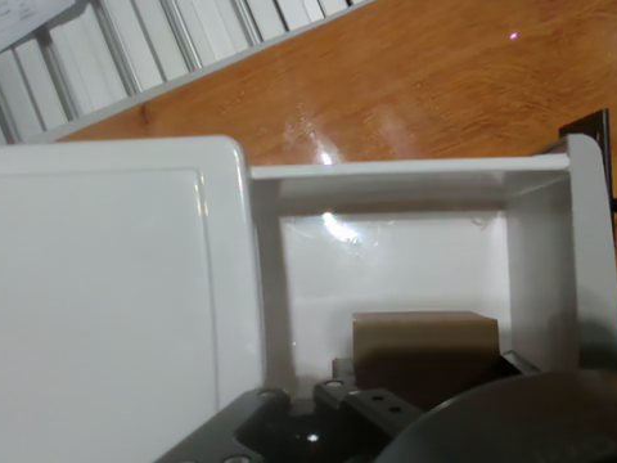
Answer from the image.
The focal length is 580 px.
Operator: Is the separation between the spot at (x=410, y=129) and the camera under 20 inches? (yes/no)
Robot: Yes
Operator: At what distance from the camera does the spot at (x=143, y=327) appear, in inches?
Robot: 7.5 inches
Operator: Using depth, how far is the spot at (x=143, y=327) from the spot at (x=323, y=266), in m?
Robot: 0.113 meters
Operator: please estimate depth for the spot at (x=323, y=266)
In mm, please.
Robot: 285 millimeters
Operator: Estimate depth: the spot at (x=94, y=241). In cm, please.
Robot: 19.3 centimeters
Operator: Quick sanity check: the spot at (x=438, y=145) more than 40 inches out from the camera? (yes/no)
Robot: No
